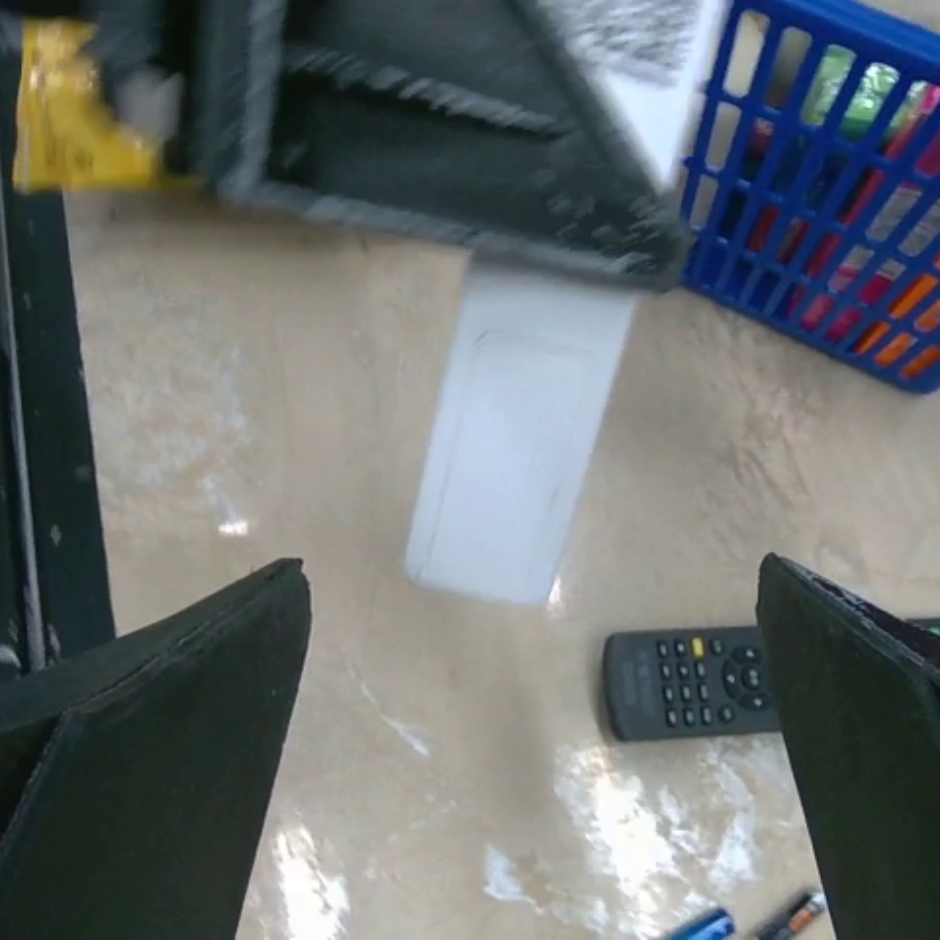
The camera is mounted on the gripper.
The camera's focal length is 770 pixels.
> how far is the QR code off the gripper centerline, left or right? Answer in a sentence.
It comes to 0.019 metres right.
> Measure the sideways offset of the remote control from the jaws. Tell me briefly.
0.061 metres right to line up with the remote control.
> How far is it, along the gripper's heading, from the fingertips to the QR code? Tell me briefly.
Roughly 0.068 metres.
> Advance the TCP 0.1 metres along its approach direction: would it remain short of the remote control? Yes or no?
No.
